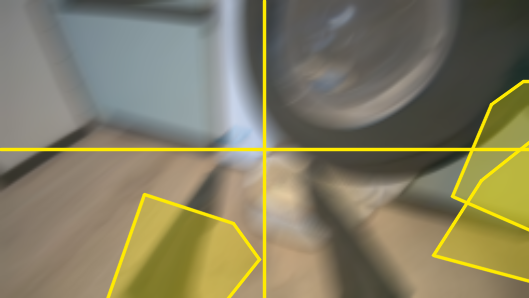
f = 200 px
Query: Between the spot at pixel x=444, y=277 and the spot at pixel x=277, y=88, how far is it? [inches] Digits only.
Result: 25.9
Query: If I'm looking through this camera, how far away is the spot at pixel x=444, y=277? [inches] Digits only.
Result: 20.0
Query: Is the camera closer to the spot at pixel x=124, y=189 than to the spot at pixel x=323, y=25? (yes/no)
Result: No.
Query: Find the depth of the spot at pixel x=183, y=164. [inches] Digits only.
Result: 30.7
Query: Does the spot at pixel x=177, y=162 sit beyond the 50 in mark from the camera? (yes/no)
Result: No.
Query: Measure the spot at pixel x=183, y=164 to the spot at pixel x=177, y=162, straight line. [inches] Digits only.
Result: 1.1
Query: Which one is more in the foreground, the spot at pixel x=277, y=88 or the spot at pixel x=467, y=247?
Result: spot at pixel x=277, y=88
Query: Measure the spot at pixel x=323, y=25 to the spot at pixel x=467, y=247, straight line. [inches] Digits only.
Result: 29.8
